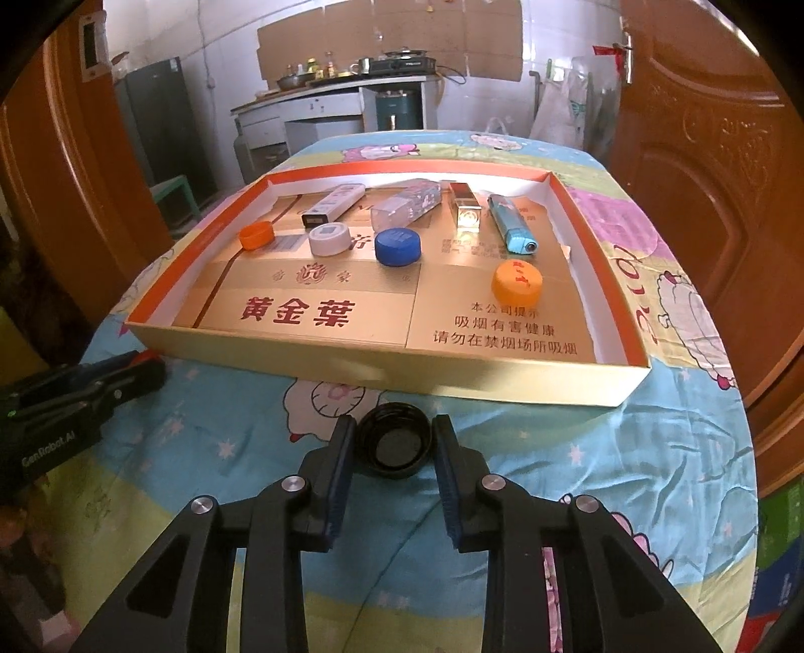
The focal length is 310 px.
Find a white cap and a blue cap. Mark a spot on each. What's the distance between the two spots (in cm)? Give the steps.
White cap: at (330, 239), depth ≈ 19.5 cm
Blue cap: at (397, 245), depth ≈ 18.3 cm
Gap across the image ≈ 4.5 cm
Depth gap = 19.5 − 18.3 = 1.2 cm
Distance = √(gap across the image² + depth gap²) = √(4.5² + 1.2²) = 4.7 cm
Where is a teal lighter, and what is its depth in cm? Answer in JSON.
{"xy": [515, 232], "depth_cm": 19.0}
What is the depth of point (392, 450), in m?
0.114
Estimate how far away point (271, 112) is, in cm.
131.6
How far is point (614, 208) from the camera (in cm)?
25.8
